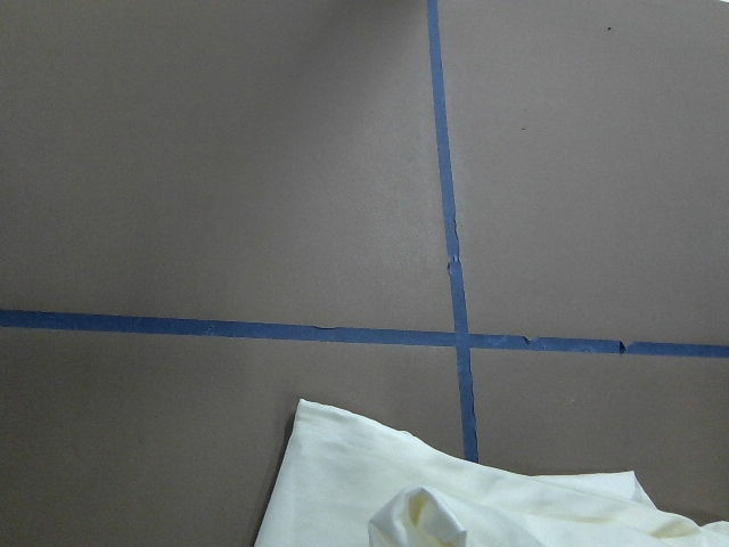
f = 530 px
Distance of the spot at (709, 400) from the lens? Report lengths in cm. Its depth is about 39.0 centimetres.
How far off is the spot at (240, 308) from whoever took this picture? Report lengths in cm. Looks like 33.6 centimetres.
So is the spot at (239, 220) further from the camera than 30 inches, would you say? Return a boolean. False
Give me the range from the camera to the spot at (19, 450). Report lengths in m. Roughly 0.281 metres from the viewpoint.
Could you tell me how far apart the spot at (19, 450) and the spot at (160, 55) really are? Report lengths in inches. Around 11.1 inches.
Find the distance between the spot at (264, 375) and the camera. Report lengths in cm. I'd say 32.5 centimetres.
